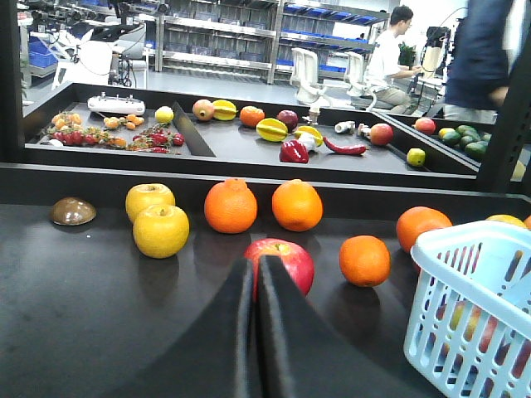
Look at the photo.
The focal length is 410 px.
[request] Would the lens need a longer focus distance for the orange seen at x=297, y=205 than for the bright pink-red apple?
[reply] no
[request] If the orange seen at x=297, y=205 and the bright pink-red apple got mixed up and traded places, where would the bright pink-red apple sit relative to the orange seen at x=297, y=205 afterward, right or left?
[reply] left
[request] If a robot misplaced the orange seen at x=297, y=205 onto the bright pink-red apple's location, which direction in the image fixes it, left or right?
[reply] left
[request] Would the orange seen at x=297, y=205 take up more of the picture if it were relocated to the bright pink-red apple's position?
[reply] no
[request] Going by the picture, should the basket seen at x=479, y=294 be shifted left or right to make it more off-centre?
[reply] right
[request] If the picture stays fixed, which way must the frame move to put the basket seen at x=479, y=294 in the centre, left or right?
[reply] right
